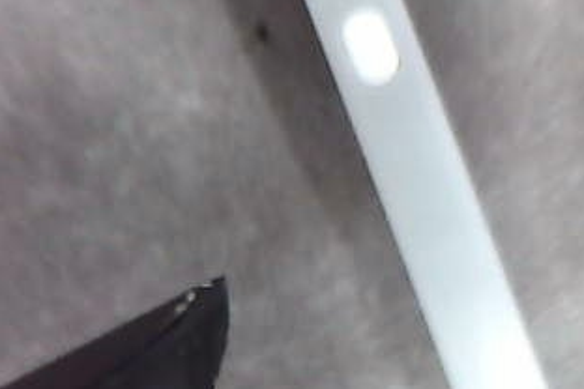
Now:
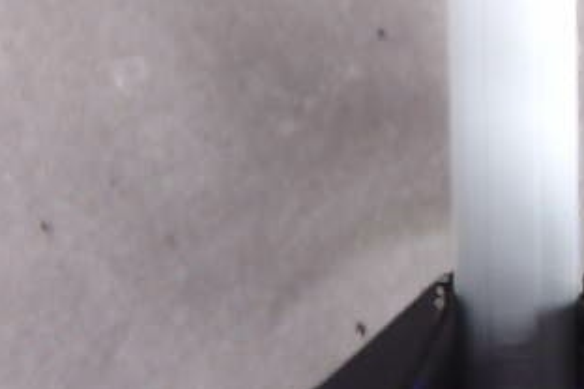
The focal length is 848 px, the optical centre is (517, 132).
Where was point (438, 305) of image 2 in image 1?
on the gripper
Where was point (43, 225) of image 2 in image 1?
out of view
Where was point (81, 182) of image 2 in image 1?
out of view
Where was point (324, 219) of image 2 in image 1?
out of view
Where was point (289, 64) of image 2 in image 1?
[74, 65]
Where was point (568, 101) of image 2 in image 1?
moved
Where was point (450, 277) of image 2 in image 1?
on the gripper
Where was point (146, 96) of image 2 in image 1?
out of view
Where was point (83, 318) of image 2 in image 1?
out of view
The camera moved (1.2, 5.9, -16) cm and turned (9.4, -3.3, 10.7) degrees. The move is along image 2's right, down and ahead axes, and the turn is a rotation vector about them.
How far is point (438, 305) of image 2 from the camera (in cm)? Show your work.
In image 1: it moves with the camera, so can't triangulate
Estimated depth ≈ 11.8 cm
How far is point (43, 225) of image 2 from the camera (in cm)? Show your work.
In image 1: out of view, so can't triangulate
Estimated depth ≈ 31.4 cm
